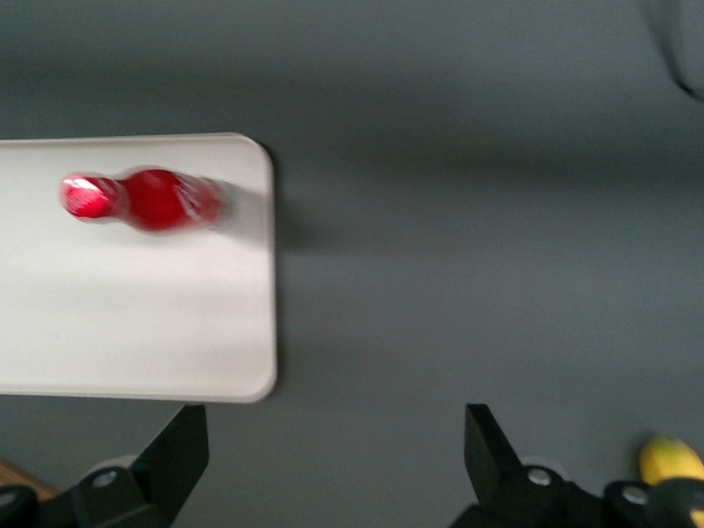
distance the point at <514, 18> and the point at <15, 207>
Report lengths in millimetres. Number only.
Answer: 531
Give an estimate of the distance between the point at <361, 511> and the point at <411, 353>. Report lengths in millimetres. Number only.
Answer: 180
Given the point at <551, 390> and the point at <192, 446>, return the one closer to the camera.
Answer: point at <192, 446>
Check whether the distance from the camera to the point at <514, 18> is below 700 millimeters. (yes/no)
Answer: Yes.
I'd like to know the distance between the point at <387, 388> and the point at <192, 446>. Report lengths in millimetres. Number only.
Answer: 329
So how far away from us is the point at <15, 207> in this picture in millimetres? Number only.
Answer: 454
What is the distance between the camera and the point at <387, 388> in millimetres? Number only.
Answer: 442
